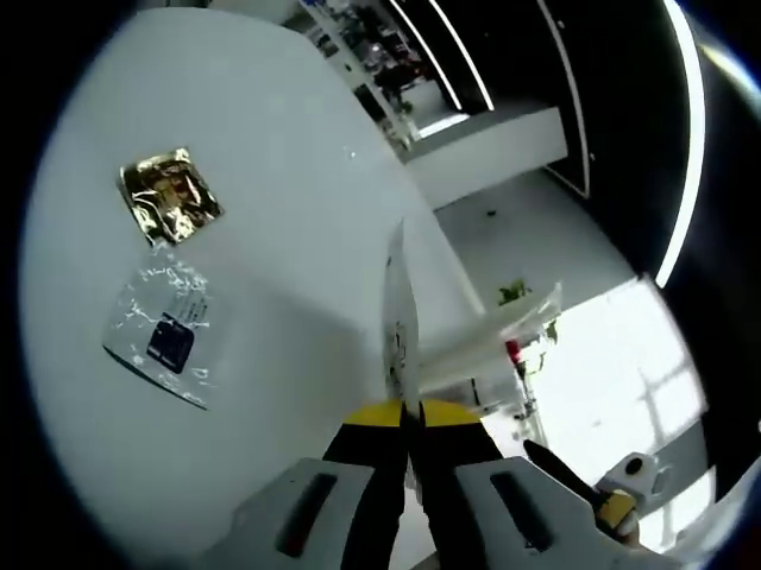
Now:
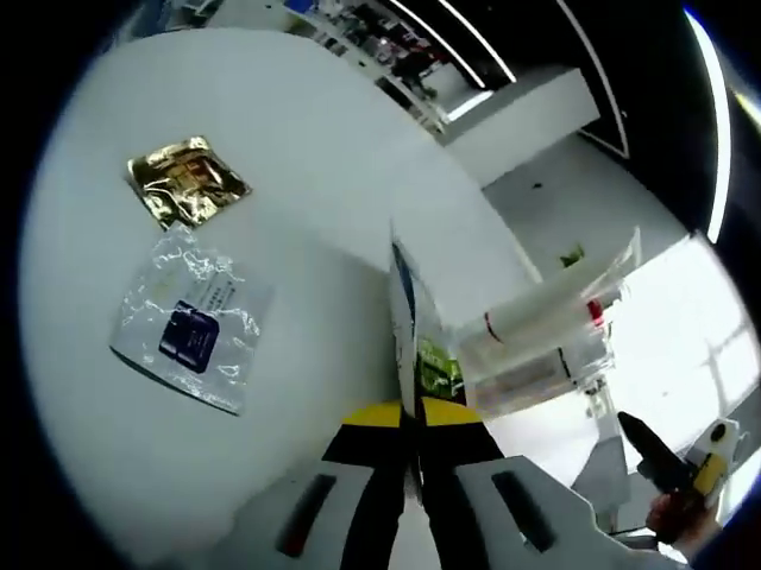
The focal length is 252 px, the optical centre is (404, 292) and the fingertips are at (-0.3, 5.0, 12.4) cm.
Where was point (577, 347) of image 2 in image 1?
[491, 378]
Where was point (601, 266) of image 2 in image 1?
[523, 310]
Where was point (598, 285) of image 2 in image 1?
[516, 328]
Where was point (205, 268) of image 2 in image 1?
[183, 285]
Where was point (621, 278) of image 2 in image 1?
[540, 324]
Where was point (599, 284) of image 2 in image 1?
[517, 327]
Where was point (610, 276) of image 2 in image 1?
[528, 321]
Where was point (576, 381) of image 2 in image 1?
[487, 408]
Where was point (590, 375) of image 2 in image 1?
[507, 403]
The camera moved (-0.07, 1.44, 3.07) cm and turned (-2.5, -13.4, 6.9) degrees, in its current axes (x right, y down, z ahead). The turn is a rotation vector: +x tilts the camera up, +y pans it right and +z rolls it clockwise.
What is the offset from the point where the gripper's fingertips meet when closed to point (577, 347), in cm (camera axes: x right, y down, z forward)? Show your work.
Same point in image 1: (491, 378)
Lens distortion: too large to triangulate
Depth ≈ 15.6 cm
Right of the camera ≈ 13.2 cm
Down from the camera ≈ 4.2 cm
From the fingertips = (right, down, depth) - fingertips = (13.2, 4.2, 15.6) - (-0.3, 5.0, 12.4) = (13.5, -0.8, 3.2) cm
Would the fingertips close on that exact spot? no
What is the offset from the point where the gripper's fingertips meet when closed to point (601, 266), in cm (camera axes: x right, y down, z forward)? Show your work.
Same point in image 1: (523, 310)
Lens distortion: too large to triangulate
Depth ≈ 14.8 cm
Right of the camera ≈ 14.9 cm
Down from the camera ≈ -2.0 cm
From the fingertips = (right, down, depth) - fingertips = (14.9, -2.0, 14.8) - (-0.3, 5.0, 12.4) = (15.2, -7.0, 2.4) cm
Would the fingertips close on that exact spot? no
